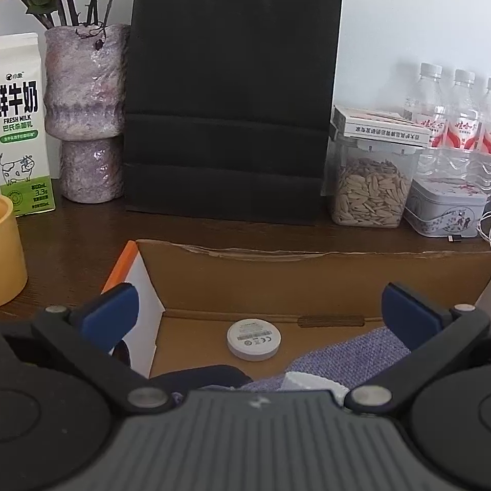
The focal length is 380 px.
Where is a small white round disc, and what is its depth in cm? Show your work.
Location: (252, 339)
Opposite edges: (226, 340), (281, 340)
Size in the image = 281 - 226 = 55 px
Physical size: about 4.1 cm
Distance from the camera = focal length * physical size / size in the image = 380 * 4.1 / 55 = 28.3 cm
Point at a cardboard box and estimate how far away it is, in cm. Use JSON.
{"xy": [314, 275], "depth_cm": 29.2}
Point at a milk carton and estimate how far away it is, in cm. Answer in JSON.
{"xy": [19, 127], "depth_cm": 39.8}
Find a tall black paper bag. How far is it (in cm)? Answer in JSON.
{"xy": [235, 86], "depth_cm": 44.2}
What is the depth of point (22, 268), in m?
0.304
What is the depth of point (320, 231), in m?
0.482
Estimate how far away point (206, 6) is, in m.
0.413
